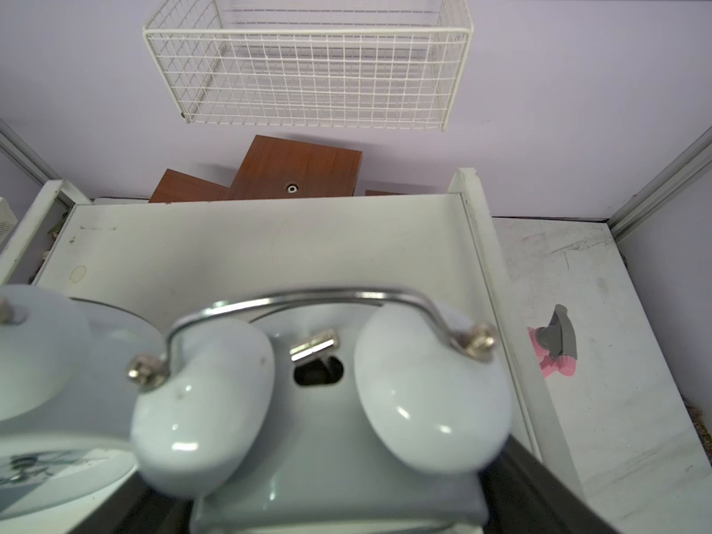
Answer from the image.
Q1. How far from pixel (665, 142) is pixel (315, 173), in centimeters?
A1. 54.8cm.

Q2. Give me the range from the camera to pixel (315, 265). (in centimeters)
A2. 19.5cm.

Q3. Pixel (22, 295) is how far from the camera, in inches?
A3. 3.1in.

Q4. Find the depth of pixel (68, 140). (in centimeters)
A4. 52.0cm.

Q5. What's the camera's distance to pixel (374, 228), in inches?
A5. 8.3in.

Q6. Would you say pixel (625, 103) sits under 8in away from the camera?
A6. No.

